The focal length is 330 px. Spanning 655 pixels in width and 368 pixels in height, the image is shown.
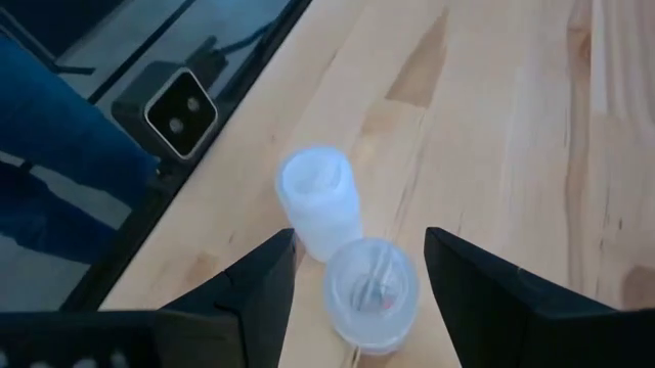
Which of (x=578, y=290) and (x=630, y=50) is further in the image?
(x=630, y=50)

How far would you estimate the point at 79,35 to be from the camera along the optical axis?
5.396 ft

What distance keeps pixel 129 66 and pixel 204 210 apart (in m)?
1.574

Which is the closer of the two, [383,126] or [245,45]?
[383,126]

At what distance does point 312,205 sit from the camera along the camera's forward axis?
129 mm

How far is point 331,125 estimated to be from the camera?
0.737 ft

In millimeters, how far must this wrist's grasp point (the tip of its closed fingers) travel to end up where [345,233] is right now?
38

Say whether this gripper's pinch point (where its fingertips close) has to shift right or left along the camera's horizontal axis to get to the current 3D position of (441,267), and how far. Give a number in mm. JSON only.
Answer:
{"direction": "right", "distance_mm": 20}

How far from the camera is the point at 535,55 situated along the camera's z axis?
23.5cm

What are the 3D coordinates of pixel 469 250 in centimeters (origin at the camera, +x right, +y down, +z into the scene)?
(3.5, 1.7, 8.6)

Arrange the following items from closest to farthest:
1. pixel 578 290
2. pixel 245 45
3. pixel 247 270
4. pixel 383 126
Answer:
1. pixel 247 270
2. pixel 578 290
3. pixel 383 126
4. pixel 245 45

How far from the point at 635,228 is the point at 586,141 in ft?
0.181

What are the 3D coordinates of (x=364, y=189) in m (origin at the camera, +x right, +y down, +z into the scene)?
(0.018, 0.003, 0.195)

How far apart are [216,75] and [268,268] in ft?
0.647

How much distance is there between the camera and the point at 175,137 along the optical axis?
196mm

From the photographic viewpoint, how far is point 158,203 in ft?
0.678

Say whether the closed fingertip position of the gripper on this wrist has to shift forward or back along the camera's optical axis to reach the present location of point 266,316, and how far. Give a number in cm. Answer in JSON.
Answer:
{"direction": "back", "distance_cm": 3.6}

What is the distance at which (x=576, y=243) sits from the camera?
0.163 meters

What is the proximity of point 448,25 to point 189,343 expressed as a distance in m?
0.290

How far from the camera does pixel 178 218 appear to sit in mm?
201

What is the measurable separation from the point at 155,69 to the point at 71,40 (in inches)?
77.86

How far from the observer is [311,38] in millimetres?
280

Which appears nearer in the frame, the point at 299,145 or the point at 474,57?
the point at 299,145

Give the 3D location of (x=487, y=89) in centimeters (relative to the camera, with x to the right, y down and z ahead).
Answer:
(10.4, -6.4, 22.4)

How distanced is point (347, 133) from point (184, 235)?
11.8 cm

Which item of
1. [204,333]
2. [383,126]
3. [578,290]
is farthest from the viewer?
[383,126]

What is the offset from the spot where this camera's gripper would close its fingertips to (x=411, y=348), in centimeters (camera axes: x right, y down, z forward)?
(2.4, 5.5, 3.9)
